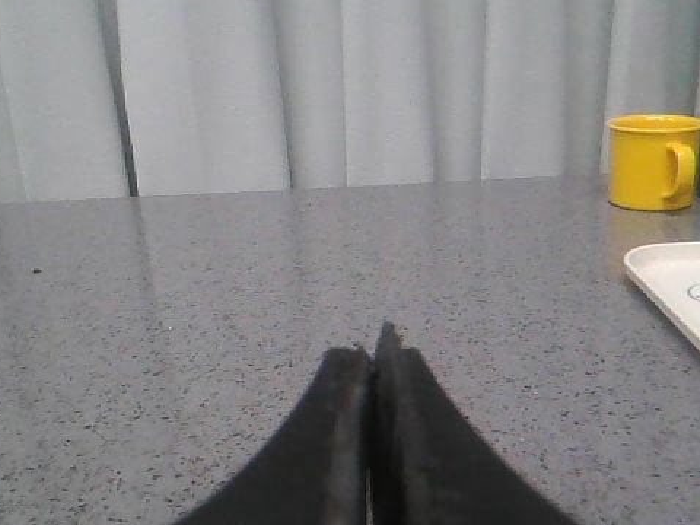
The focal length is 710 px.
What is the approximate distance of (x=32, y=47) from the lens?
659 mm

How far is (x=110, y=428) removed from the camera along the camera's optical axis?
32.1 cm

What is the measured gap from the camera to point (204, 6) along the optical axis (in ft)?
2.129

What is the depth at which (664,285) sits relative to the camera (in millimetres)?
422

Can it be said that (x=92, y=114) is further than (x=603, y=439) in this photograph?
Yes

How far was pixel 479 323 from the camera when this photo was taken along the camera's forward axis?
39.5 cm

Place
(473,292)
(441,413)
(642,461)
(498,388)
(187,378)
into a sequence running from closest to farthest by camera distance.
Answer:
1. (441,413)
2. (642,461)
3. (498,388)
4. (187,378)
5. (473,292)

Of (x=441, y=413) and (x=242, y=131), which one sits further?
(x=242, y=131)

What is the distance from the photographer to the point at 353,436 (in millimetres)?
89

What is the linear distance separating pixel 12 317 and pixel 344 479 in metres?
0.426

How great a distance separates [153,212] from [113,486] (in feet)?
1.382

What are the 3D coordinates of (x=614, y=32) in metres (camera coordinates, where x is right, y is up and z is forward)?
(0.254, 0.220, 0.673)

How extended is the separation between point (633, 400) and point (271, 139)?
1.534 ft

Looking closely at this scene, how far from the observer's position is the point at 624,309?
1.307ft

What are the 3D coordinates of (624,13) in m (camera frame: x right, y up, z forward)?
(0.258, 0.234, 0.660)

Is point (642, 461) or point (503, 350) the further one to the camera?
point (503, 350)

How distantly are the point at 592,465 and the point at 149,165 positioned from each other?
54.5 cm

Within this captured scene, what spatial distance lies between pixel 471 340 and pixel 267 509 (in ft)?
1.023

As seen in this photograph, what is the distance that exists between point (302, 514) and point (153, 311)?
1.282 feet

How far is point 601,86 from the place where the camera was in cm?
70.0

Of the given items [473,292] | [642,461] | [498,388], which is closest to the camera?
[642,461]

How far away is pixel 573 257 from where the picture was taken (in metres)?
0.486

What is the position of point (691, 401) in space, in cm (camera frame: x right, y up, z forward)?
(14.7, -6.0, 30.6)
